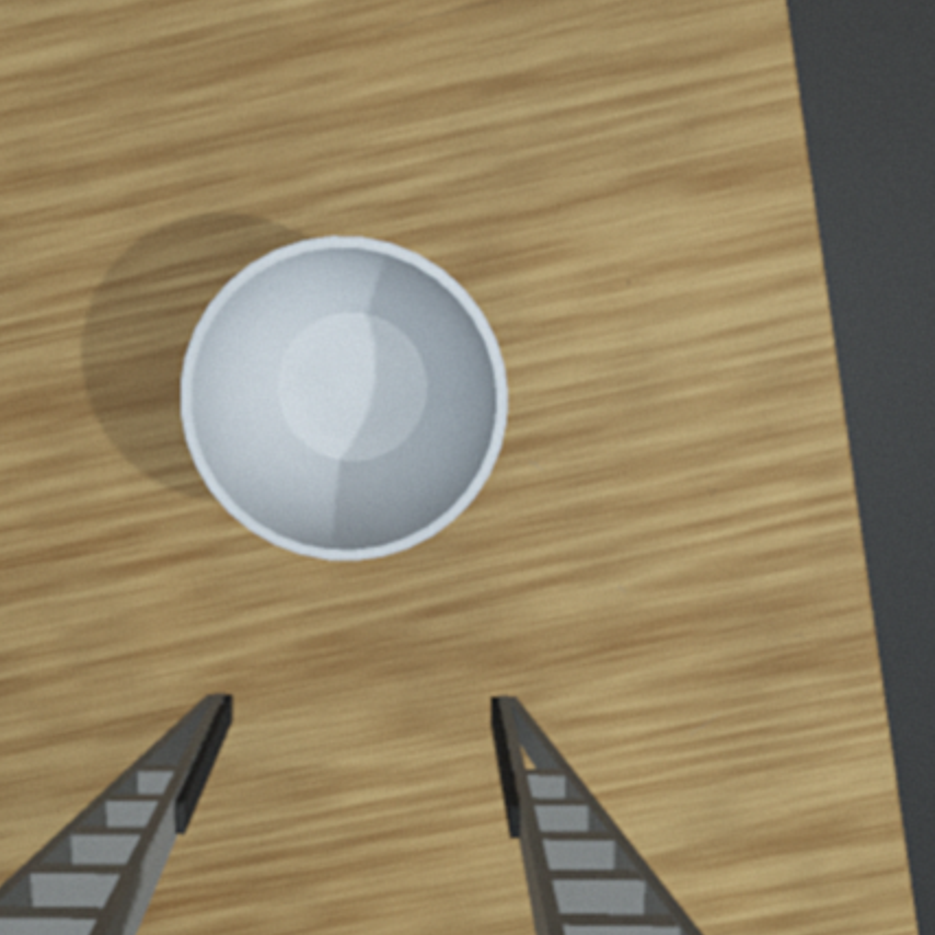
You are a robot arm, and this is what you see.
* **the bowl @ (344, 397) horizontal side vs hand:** Left.
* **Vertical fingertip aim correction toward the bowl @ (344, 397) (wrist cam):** Up.
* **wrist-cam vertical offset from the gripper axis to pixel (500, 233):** 0.094 metres up.
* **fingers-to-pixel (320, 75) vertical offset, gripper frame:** 0.146 metres up.
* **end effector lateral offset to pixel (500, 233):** 0.039 metres right.
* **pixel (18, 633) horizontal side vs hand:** Left.
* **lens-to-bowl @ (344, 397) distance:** 0.281 metres.
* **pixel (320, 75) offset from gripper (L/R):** 0.023 metres left.
